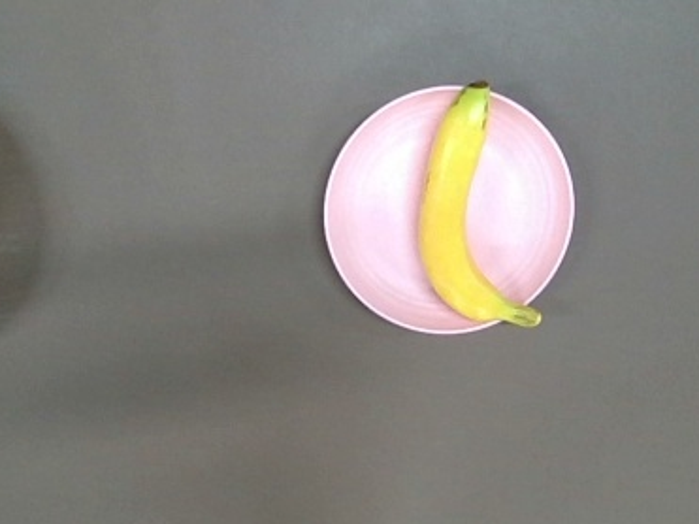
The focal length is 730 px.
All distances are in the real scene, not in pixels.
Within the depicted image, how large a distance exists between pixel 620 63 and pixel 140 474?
541 millimetres

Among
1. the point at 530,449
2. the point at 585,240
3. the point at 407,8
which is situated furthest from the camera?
the point at 530,449

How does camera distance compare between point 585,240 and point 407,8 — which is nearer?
point 407,8

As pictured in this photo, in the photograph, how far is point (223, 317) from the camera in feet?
2.050

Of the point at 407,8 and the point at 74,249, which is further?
the point at 74,249

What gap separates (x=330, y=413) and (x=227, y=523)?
0.147 m

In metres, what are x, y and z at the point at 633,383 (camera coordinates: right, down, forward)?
(0.248, 0.107, 0.637)

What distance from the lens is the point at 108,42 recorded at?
22.77 inches

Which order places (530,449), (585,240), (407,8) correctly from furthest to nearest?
1. (530,449)
2. (585,240)
3. (407,8)

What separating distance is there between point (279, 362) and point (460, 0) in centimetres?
33.1

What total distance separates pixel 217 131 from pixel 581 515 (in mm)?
471

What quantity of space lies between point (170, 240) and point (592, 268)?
35.5cm

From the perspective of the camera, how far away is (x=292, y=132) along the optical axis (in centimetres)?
59.3

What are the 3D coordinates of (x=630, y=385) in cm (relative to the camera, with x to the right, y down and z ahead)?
(24.5, 10.8, 63.7)

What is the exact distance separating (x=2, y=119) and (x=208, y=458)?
1.110 feet

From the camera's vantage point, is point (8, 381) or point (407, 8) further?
point (8, 381)

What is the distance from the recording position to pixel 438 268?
0.579 m

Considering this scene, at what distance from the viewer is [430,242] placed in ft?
1.885

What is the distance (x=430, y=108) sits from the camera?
1.891 ft

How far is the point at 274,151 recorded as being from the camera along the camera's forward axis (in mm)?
597

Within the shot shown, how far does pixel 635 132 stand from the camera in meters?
0.593

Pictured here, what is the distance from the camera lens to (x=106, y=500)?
2.172ft

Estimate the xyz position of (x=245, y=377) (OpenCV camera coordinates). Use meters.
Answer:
(-0.091, 0.102, 0.637)
